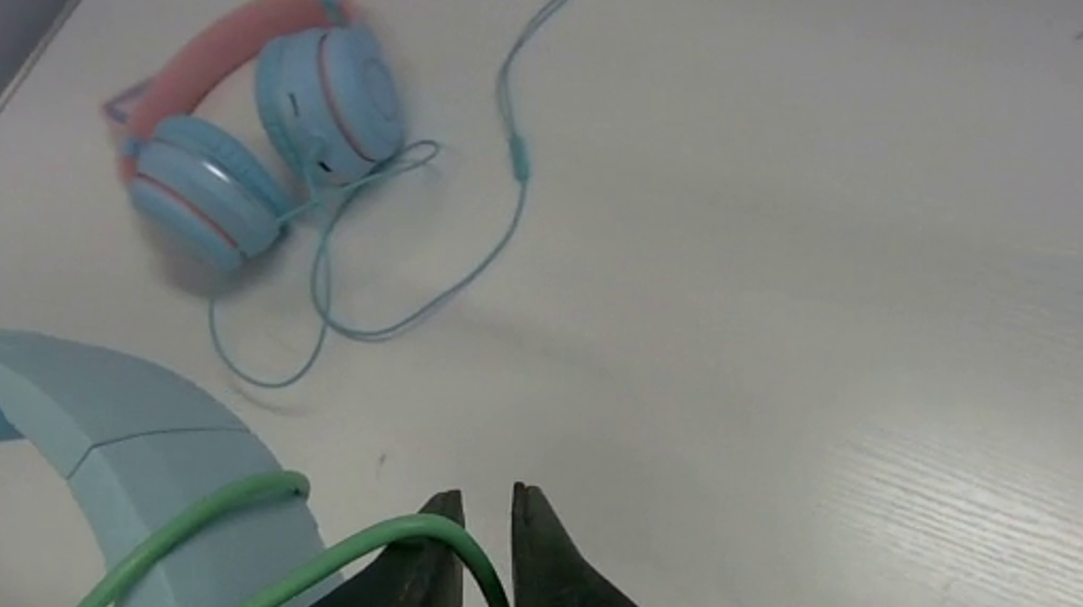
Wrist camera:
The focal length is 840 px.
| the big padded ear cup at (328, 100) camera range | 41.2 centimeters |
| width across the big padded ear cup at (328, 100) | 7.1 centimeters |
